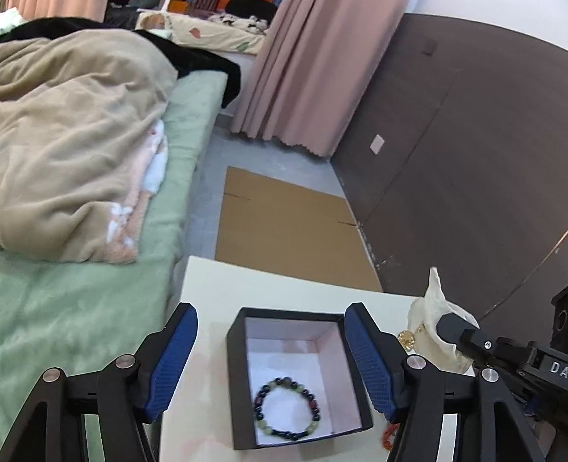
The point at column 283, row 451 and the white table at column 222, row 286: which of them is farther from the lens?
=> The white table at column 222, row 286.
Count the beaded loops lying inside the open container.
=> One
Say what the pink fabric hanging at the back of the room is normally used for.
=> Covering a window or doorway
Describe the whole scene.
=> A robot gripper with black fingers is over a white tabletop holding an open black box with a pale interior and a beaded loop inside, with a crumpled white item and small objects to the right. To the left is a bed with a green sheet and a heaped beige blanket. Behind the table are a flat brown panel that looks like cardboard, a pink curtain and a dark grey wall or cabinet surface.
